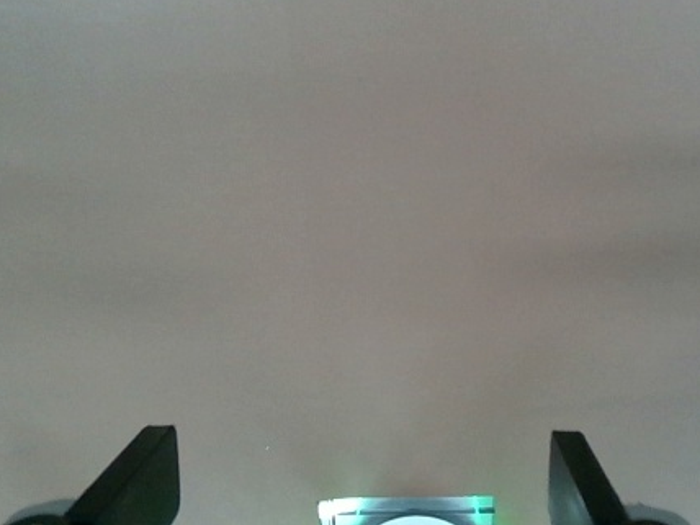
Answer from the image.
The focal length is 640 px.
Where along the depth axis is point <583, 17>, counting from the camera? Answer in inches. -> 20.0
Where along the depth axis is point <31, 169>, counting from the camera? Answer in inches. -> 24.3
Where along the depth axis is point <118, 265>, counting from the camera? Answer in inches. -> 25.5
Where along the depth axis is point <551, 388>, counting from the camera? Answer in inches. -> 25.5
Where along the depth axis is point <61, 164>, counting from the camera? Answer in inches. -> 24.1
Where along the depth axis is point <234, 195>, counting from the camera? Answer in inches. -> 23.8
